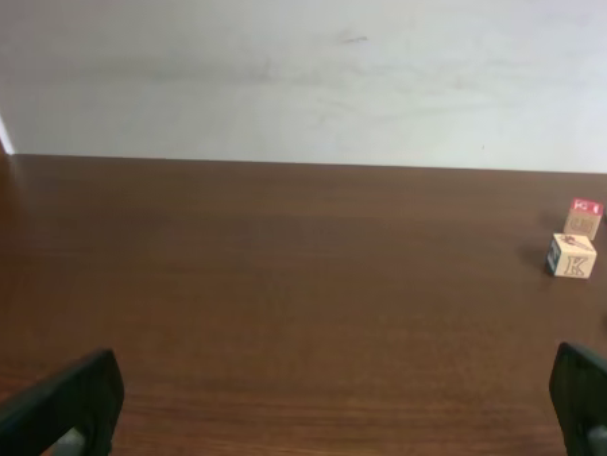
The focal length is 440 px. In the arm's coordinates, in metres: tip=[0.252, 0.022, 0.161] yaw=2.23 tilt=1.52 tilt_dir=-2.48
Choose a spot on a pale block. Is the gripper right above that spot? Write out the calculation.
Pale block: at (586, 211)
Spot straight below the gripper: below the picture
Offset right in the picture ≈ 0.256 m
Offset up in the picture ≈ 0.333 m
Picture right, in the arm's axes = (cos(yaw), sin(yaw)) = (cos(2.23), sin(2.23)) = (-0.612, 0.790)
Picture up, in the arm's axes = (-sin(yaw), cos(yaw)) = (-0.790, -0.612)
Move = offset right × picture right + offset up × picture up = 0.256 × (-0.612, 0.790) + 0.333 × (-0.790, -0.612) = (-0.420, -0.002) m
Goal = tip + move = (0.252, 0.022) + (-0.420, -0.002) = (-0.168, 0.020) m
Distance to move = √((-0.420)² + (-0.002)²) = 0.420 m
Lined up (within 0.02 m)? 0.420 ≥ 0.02, so no
